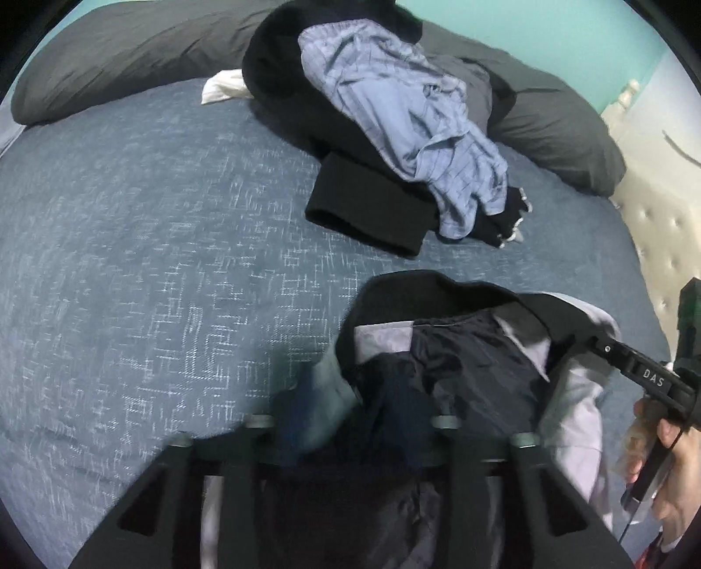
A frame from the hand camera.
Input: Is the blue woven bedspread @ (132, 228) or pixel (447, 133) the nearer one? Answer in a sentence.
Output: Looking at the blue woven bedspread @ (132, 228) and pixel (447, 133), what sits nearer the lens is the blue woven bedspread @ (132, 228).
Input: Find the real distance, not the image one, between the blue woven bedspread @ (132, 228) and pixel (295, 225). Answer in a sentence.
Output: A string stretched from the blue woven bedspread @ (132, 228) to pixel (295, 225) would measure 15.6 cm.
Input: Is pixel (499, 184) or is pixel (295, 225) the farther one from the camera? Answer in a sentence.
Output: Of the two, pixel (499, 184) and pixel (295, 225), the farther is pixel (499, 184).
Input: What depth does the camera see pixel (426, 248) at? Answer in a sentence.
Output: Pixel (426, 248) lies at roughly 26.2 cm from the camera.
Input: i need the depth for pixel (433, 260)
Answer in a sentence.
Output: From the lens, pixel (433, 260) is about 25.8 cm away.
